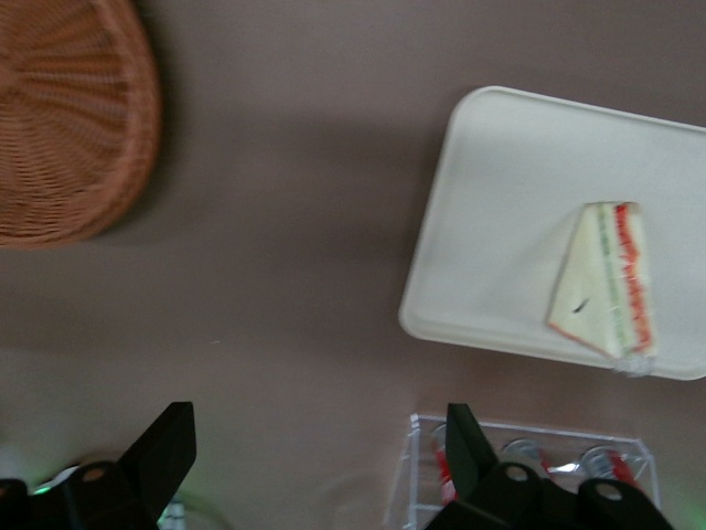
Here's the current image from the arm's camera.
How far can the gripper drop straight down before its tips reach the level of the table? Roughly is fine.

roughly 28 cm

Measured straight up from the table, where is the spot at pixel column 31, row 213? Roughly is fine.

roughly 3 cm

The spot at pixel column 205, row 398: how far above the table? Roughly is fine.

roughly 0 cm

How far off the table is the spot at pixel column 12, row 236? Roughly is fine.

roughly 5 cm

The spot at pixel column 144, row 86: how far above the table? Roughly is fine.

roughly 5 cm

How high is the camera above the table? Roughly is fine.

roughly 40 cm

